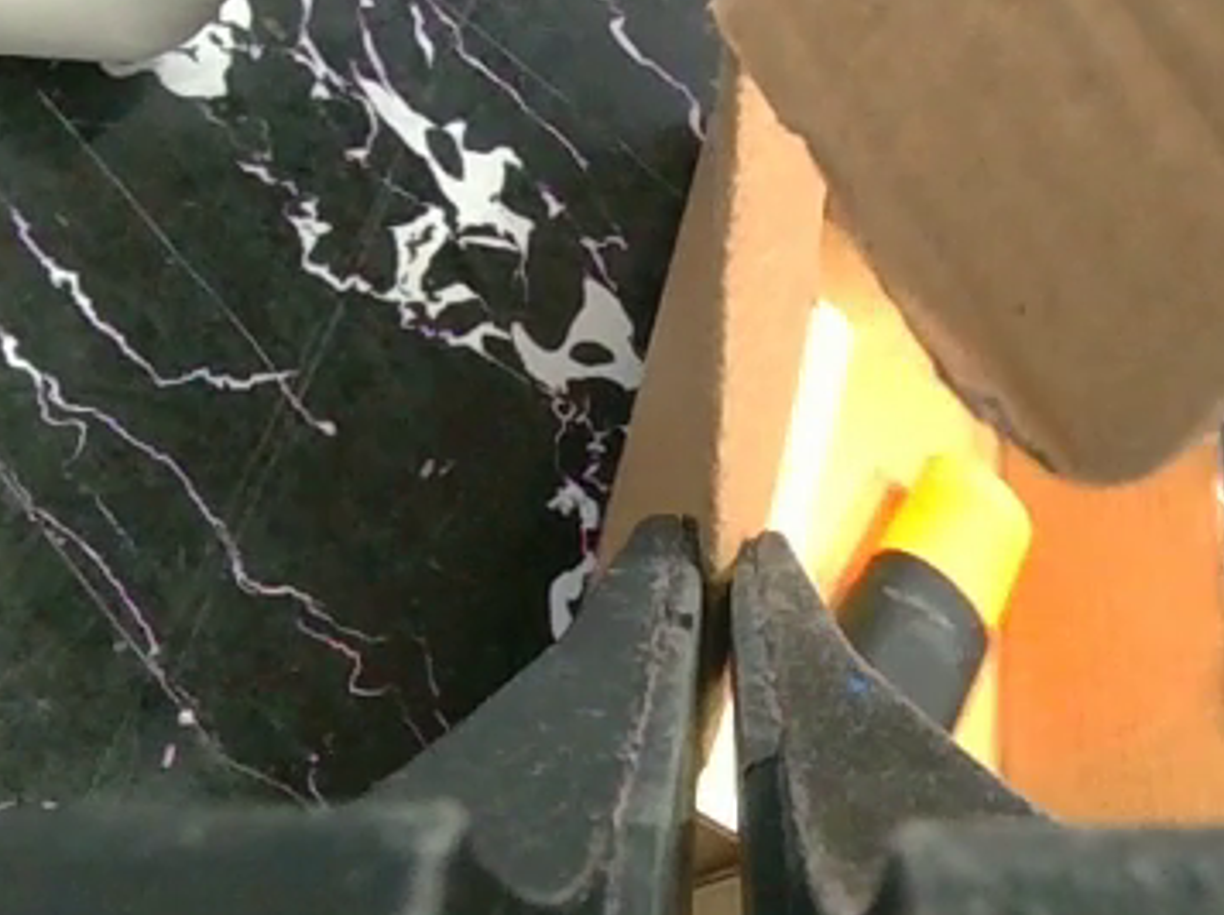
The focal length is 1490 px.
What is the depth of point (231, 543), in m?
0.20
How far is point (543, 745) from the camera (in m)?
0.09
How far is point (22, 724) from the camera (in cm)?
17.8
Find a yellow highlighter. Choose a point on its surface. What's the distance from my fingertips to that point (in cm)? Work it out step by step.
Where the fingertips would meet: at (713, 554), depth ≈ 14.9 cm
Yellow highlighter: at (920, 611), depth ≈ 25.7 cm
Ahead = object depth - fingertip depth = 25.7 - 14.9 = 10.8 cm
Right of the fingertips ≈ 3.4 cm
Down from the fingertips ≈ 2.3 cm
Straight-line distance = √(ahead² + right² + down²) = √(10.8² + 3.4² + 2.3²) = 11.6 cm
